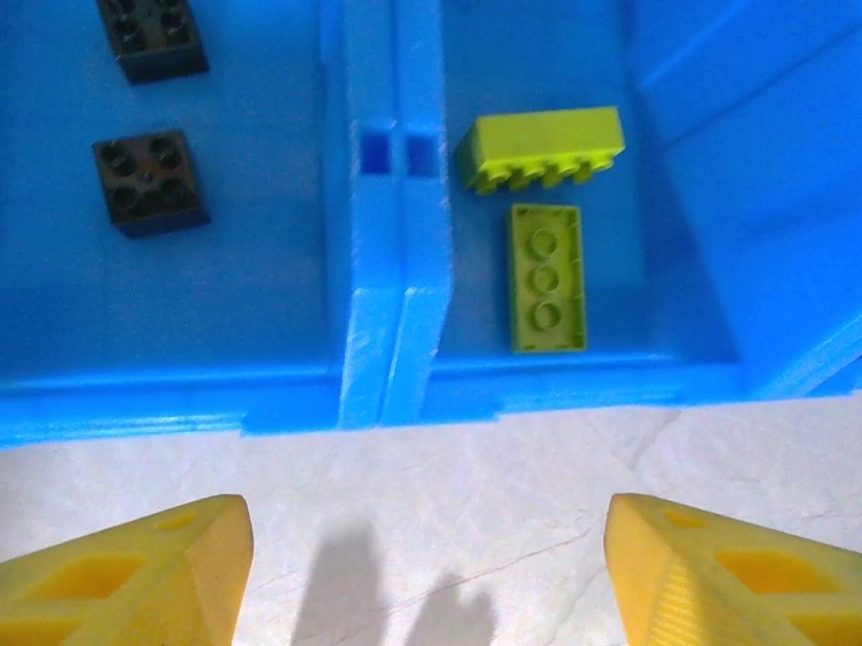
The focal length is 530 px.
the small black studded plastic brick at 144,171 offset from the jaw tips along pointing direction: 129 millimetres
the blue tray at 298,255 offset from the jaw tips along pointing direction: 142 millimetres
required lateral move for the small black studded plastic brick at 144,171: Left
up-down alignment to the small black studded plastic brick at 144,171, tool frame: Up: 39 millimetres
